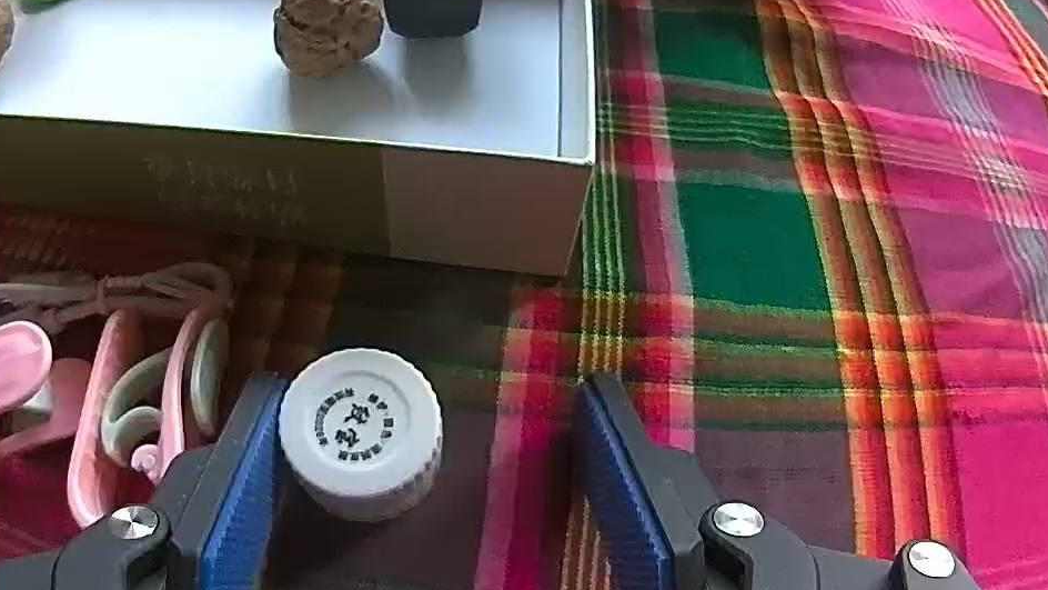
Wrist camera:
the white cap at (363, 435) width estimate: 27 millimeters
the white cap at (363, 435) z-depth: 106 millimeters
